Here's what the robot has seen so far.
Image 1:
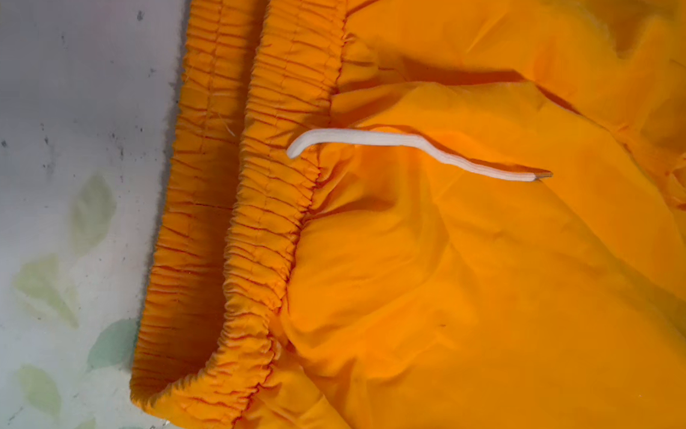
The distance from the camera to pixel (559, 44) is 237 mm.
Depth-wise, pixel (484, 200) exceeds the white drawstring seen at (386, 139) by 53 mm.
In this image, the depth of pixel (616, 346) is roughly 278 mm.
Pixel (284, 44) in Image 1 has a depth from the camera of 170 mm.
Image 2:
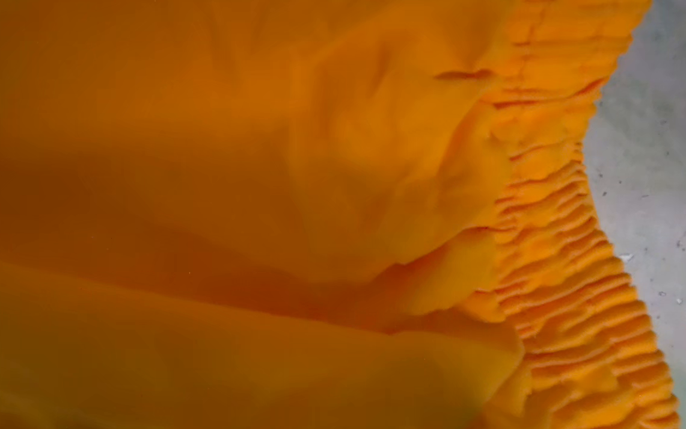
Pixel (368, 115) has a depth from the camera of 102 mm.
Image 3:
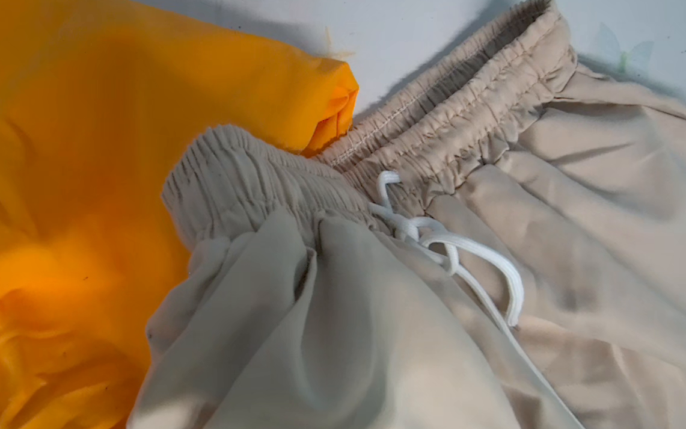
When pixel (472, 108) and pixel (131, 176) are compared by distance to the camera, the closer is pixel (131, 176).
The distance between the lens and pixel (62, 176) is 152 mm.
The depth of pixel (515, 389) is 173 mm.
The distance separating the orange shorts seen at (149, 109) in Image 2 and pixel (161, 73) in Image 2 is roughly 8 mm.
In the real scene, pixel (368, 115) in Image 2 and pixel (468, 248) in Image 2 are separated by 45 mm, point to point.
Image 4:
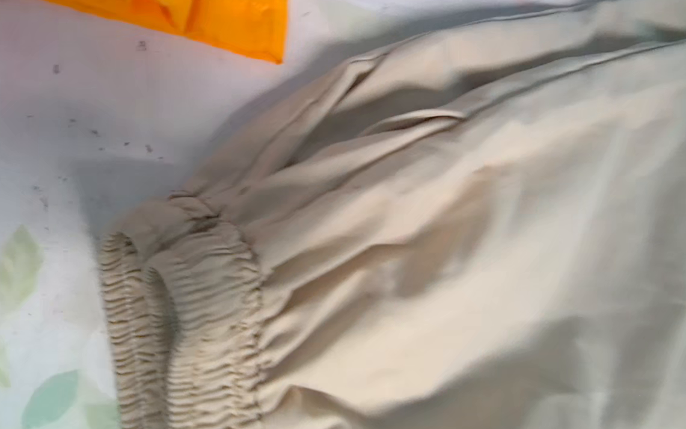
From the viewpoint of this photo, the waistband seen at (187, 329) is 135 mm away.
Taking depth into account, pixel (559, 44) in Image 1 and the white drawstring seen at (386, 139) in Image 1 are 117 mm apart.
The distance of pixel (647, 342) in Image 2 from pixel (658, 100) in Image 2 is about 81 mm.
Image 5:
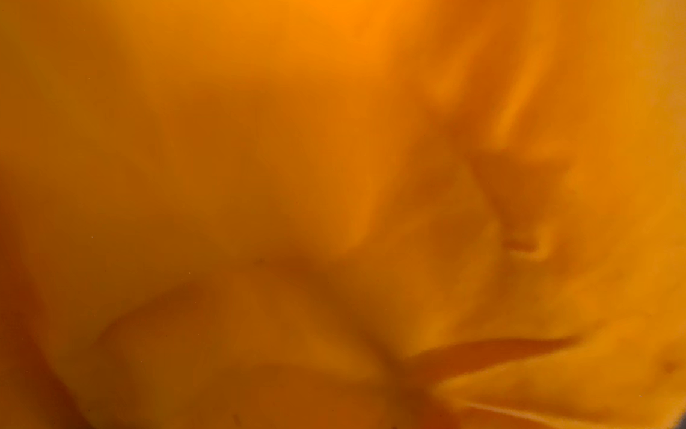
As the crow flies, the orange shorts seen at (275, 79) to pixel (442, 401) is 81 mm.
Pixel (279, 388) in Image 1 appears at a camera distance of 174 mm.
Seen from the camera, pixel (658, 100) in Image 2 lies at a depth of 168 mm.
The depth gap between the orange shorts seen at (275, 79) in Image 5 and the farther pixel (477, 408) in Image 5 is 37 mm.
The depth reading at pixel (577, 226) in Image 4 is 301 mm.
